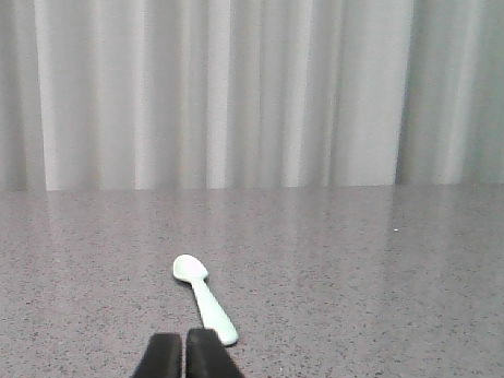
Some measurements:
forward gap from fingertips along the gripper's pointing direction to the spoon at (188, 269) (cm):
35.2
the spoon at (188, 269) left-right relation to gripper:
right
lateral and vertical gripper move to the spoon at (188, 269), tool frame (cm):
right 1.2, down 14.7
